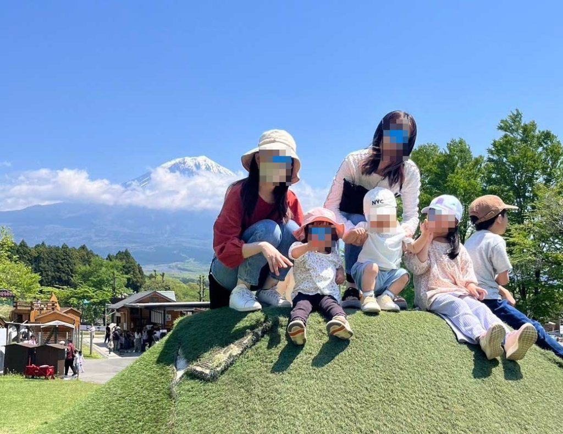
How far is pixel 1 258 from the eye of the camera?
34062 mm

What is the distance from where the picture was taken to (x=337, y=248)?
4.44 meters

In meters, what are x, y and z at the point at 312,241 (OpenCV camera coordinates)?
(0.26, 0.20, 4.20)

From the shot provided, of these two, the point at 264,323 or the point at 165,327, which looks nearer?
the point at 264,323

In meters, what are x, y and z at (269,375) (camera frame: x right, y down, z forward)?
(-0.09, 1.15, 3.60)

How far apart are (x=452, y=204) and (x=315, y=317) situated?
5.83 ft

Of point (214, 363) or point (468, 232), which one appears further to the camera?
point (468, 232)

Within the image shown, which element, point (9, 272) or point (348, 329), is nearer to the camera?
point (348, 329)

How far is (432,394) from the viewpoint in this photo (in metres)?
3.52

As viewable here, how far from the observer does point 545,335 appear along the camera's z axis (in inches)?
196

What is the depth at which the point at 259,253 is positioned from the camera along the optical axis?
4.33 m

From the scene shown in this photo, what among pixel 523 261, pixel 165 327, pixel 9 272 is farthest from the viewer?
pixel 9 272

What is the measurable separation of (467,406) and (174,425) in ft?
6.77

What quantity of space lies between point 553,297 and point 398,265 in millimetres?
16498

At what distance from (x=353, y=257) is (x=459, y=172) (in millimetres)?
17210

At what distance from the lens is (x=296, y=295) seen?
4164mm

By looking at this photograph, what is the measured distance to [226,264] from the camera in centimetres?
436

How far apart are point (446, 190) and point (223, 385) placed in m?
18.4

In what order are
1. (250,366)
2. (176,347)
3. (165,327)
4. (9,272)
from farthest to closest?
(9,272) > (165,327) > (176,347) > (250,366)

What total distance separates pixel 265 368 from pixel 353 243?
1.46m

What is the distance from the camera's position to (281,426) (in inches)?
126

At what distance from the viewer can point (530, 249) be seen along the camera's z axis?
18406mm

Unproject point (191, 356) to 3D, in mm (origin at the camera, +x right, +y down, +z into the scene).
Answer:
(-760, 1176, 4195)
